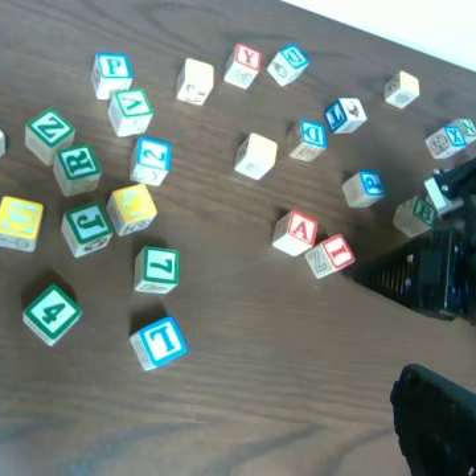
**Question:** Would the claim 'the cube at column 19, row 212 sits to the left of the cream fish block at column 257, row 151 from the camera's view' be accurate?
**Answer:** Yes.

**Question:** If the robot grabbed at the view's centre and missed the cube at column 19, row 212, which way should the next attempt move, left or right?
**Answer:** Left.

